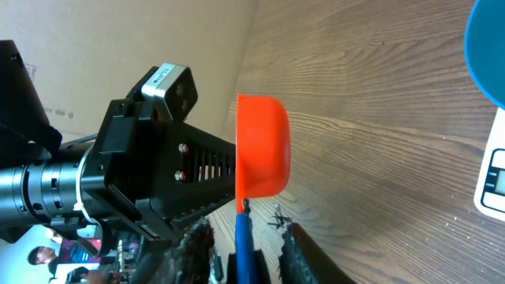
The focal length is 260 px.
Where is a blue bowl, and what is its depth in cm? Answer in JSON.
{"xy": [484, 35], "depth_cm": 20.1}
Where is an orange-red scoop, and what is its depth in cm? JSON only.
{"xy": [263, 140], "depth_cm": 13.4}
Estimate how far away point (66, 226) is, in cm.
16.4
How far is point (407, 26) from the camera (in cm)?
35.8
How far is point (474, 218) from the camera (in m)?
0.251
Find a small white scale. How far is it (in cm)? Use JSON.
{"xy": [490, 190], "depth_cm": 23.3}
